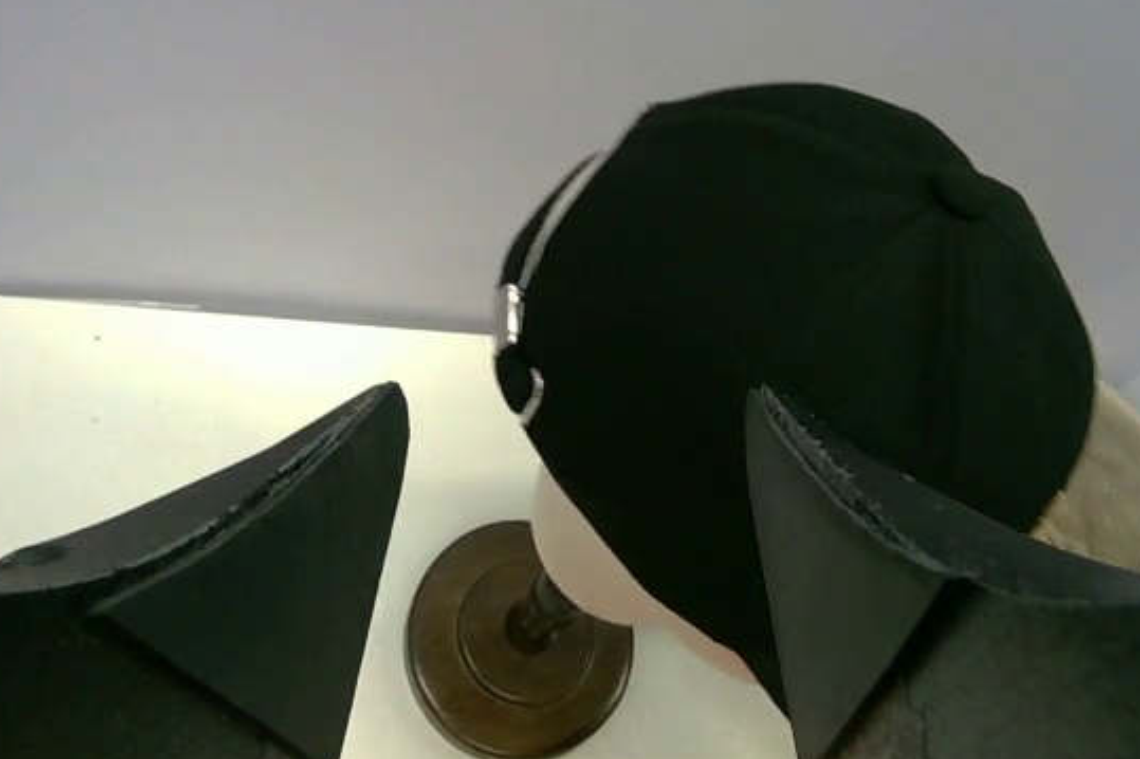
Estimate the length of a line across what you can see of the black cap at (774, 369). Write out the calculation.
Physical span ~ 15.7 cm
Edges: (586, 516), (1008, 188)
Apparent span = sqrt((1008 - 586)**2 + (516 - 188)**2) = 534 px
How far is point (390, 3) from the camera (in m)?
0.442
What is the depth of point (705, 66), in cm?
50.6
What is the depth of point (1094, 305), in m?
0.819
